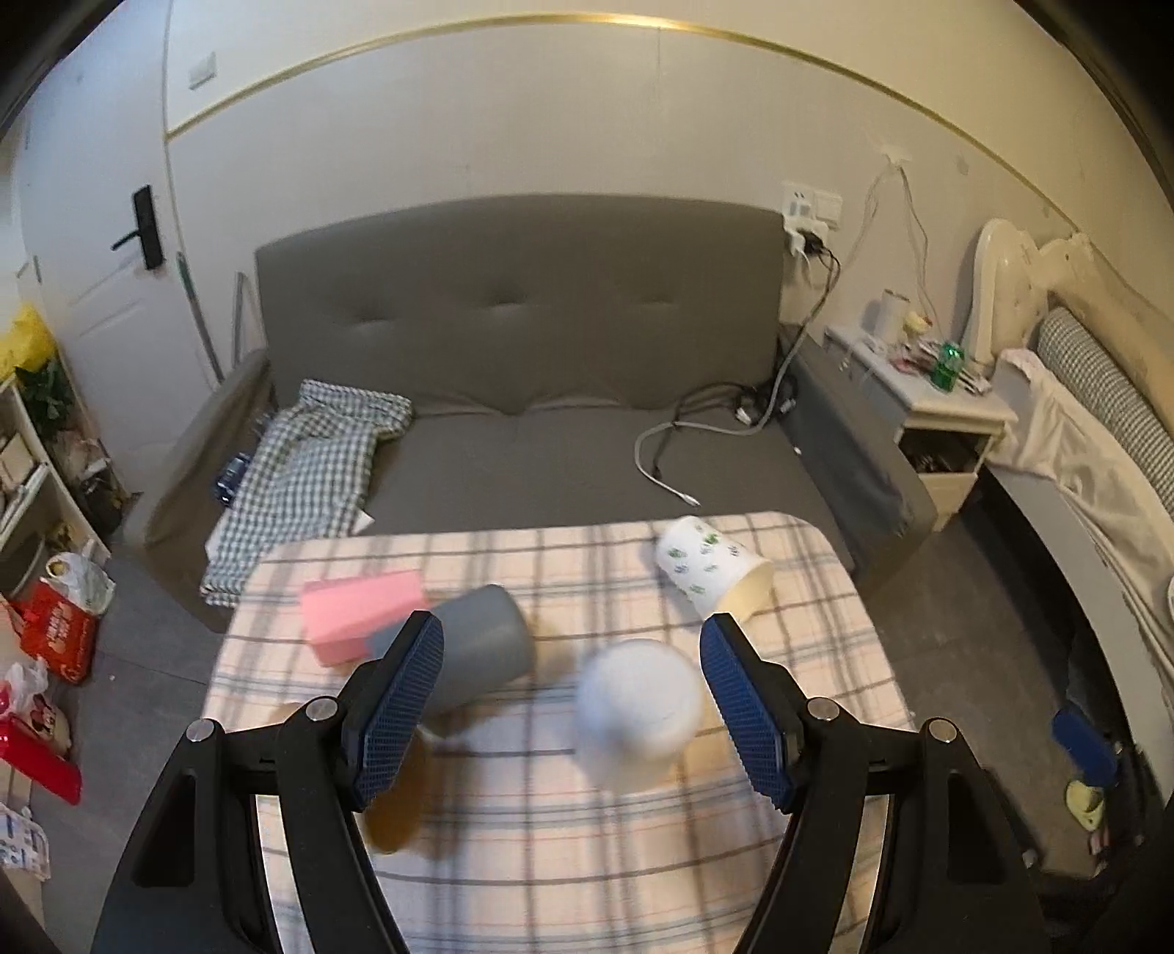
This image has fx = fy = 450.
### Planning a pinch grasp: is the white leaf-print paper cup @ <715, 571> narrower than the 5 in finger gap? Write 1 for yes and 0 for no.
1

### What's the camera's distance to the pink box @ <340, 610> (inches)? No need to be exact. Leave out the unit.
11

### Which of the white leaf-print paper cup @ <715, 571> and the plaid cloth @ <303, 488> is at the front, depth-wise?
white leaf-print paper cup

